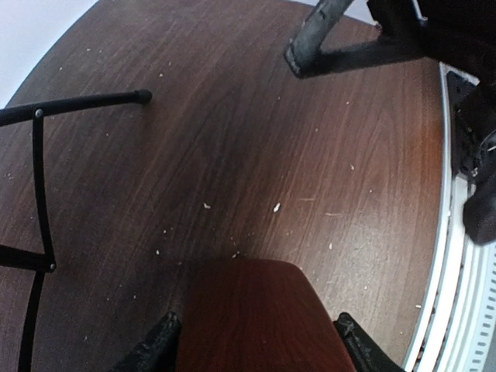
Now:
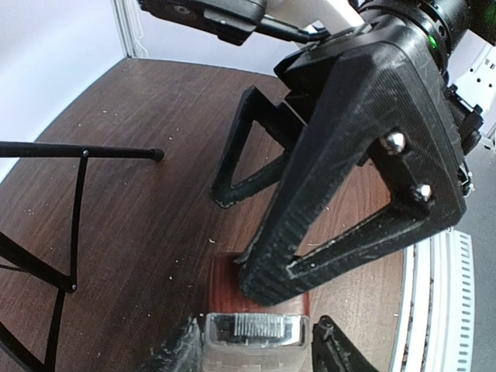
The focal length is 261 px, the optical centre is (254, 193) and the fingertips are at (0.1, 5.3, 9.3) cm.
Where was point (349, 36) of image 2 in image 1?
out of view
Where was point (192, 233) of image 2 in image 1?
[183, 196]
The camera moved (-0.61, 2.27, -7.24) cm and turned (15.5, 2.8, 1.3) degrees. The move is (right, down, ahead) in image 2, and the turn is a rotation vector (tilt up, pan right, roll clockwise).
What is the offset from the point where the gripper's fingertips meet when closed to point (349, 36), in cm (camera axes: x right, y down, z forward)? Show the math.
Same point in image 1: out of view, so can't triangulate
Estimated depth: about 7.4 cm
Right of the camera: about 3.2 cm
Down from the camera: about -5.3 cm
Offset = (right, down, depth) - fingertips = (3.2, -5.3, 7.4) - (0.1, 5.3, 9.3) = (3.1, -10.6, -1.9) cm
Between the fingers? no
